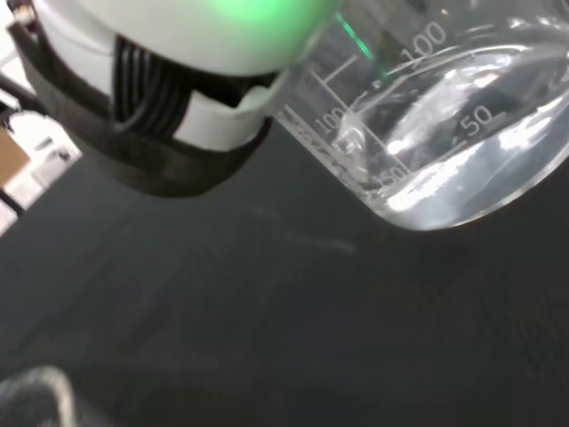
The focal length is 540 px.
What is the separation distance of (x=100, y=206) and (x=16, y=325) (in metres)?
0.152

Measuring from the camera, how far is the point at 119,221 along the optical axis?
0.509 meters

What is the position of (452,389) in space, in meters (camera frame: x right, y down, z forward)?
(0.068, 0.072, 0.225)

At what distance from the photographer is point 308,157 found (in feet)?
1.412

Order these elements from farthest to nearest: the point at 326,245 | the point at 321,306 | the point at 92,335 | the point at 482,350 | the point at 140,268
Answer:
1. the point at 140,268
2. the point at 92,335
3. the point at 326,245
4. the point at 321,306
5. the point at 482,350

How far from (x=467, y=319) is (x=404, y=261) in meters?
0.054

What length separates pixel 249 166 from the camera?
46.8cm

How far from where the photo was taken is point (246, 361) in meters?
0.292

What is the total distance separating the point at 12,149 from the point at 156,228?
1.804 meters

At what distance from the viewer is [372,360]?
0.254 m

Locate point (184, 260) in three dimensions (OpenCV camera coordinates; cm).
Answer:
(-7.6, 3.4, 40.2)

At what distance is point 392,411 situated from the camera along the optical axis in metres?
0.230

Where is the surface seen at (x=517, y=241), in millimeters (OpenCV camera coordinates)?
(112, 13, 266)

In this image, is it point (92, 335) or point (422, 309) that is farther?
point (92, 335)

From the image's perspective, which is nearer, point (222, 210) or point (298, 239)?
point (298, 239)

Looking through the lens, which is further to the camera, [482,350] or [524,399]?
[482,350]

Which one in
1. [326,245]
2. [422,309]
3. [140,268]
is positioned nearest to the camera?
[422,309]

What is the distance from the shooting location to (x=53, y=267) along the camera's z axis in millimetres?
502

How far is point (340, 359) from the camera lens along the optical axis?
26.3 centimetres

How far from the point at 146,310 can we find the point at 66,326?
0.078 m

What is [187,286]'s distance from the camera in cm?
37.3

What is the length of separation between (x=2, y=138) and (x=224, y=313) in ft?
6.358

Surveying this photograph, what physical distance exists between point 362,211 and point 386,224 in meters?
0.026
